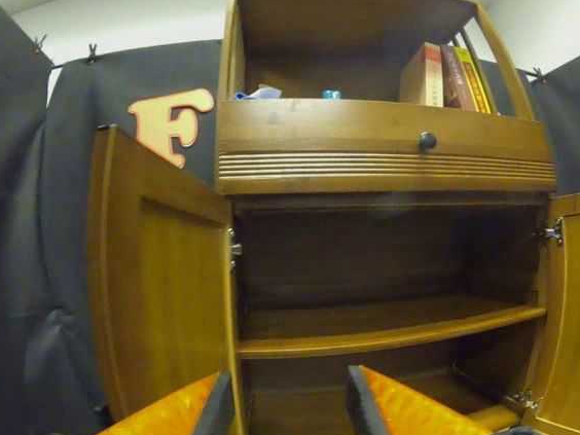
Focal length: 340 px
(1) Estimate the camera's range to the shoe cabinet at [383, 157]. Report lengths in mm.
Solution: About 429 millimeters
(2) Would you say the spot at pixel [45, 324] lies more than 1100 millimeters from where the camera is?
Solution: Nope
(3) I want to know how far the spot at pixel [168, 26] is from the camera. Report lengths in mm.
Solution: About 1096 millimeters
